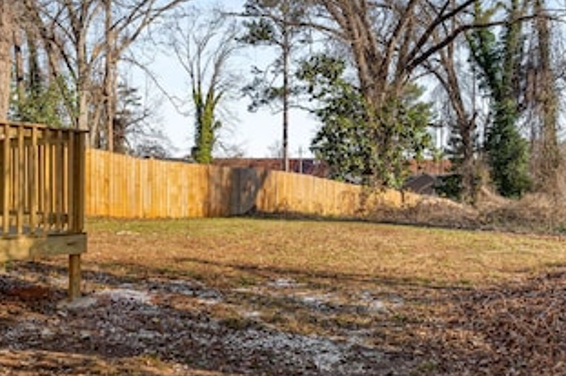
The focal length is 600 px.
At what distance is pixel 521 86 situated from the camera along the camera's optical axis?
23787 millimetres

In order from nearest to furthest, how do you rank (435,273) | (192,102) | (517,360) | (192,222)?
1. (517,360)
2. (435,273)
3. (192,222)
4. (192,102)

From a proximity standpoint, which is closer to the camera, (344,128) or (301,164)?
(344,128)

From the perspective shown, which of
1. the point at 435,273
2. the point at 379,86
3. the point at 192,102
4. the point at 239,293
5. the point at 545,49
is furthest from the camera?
the point at 192,102

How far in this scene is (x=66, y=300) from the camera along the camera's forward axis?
16.4 ft

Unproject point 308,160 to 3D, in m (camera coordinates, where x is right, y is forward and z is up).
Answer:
(1.87, 46.51, 2.10)

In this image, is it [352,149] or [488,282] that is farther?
[352,149]

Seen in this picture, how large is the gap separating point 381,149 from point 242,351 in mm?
15734

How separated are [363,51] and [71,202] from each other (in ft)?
47.0

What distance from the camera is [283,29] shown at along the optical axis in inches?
1010

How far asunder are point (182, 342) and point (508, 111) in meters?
21.2

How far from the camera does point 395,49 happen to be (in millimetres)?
18613

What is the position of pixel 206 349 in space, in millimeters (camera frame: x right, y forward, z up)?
(-504, 3864, -1057)

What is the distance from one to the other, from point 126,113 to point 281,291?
74.1 feet

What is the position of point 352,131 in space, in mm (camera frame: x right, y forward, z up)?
(2103, 18791, 1746)

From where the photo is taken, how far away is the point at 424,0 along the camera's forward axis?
60.9 feet

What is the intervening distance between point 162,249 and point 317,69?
12058mm

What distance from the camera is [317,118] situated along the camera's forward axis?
20.0 m

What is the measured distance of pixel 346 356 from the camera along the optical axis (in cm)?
388

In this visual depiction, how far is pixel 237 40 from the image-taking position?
86.3 feet

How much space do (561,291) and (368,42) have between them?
1336 centimetres

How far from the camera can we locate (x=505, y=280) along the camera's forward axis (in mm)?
6675

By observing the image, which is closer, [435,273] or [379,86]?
[435,273]
